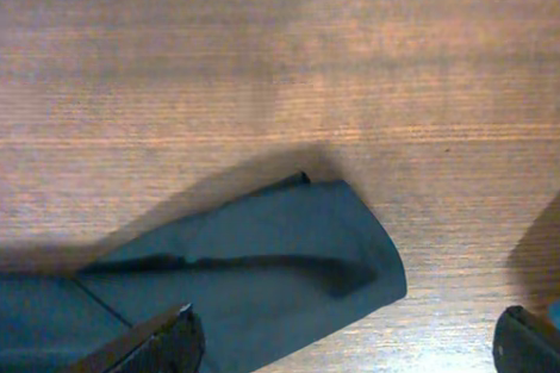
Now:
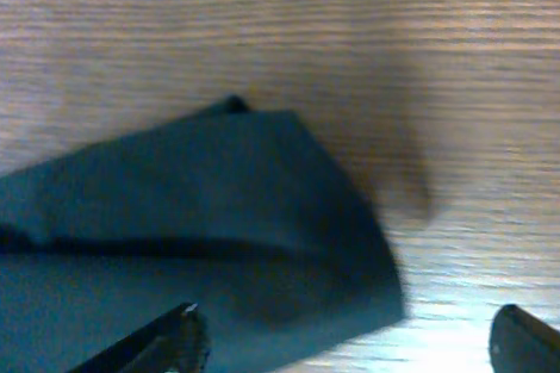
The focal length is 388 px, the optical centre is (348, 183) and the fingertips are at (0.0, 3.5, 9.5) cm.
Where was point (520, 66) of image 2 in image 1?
[456, 149]
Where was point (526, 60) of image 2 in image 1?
[459, 146]
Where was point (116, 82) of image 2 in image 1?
[226, 166]
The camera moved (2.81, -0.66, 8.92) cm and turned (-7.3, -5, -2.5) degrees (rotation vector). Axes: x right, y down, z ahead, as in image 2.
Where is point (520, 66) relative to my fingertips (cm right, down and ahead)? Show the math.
In image 1: (456, 149)
Lens distortion: small
Corrected for the turn = (456, 149) rotated by (7.3, 5, 2.5) degrees = (499, 102)
Disparity in y = 102 - 66 = 36 px
Pixels from centre = 102 - 183 = -81 px
Depth = (focal length · move down - pixels from centre · move ahead) / disparity = (388 · (-0.66) - (-81) · 8.92) / 36 = (-256.08 - (-722.52)) / 36 = 466.44 / 36 = 13.0 cm
Right of the camera = (x - centre x) · depth / focal length = (520 - 348) · 13.0 / 388 = 5.8 cm
Down from the camera = (y - centre y) · depth / focal length = (66 - 183) · 13.0 / 388 = -3.9 cm
Offset = (right, down, depth) - fingertips = (5.8, -3.9, 13.0) - (0.0, 3.5, 9.5) = (5.8, -7.4, 3.5) cm
Is that point where the fingertips would close? no
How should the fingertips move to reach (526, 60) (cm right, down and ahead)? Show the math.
In image 1: (459, 146)
Lens distortion: small
Corrected for the turn = (459, 146) rotated by (7.3, 5, 2.5) degrees = (502, 99)
Disparity in y = 99 - 60 = 39 px
Pixels from centre = 99 - 183 = -84 px
Depth = (focal length · move down - pixels from centre · move ahead) / disparity = (388 · (-0.66) - (-84) · 8.92) / 39 = (-256.08 - (-749.28)) / 39 = 493.2 / 39 = 12.6 cm
Right of the camera = (x - centre x) · depth / focal length = (526 - 348) · 12.6 / 388 = 5.8 cm
Down from the camera = (y - centre y) · depth / focal length = (60 - 183) · 12.6 / 388 = -4.0 cm
Offset = (right, down, depth) - fingertips = (5.8, -4.0, 12.6) - (0.0, 3.5, 9.5) = (5.8, -7.5, 3.1) cm
Is that point where the fingertips would close? no
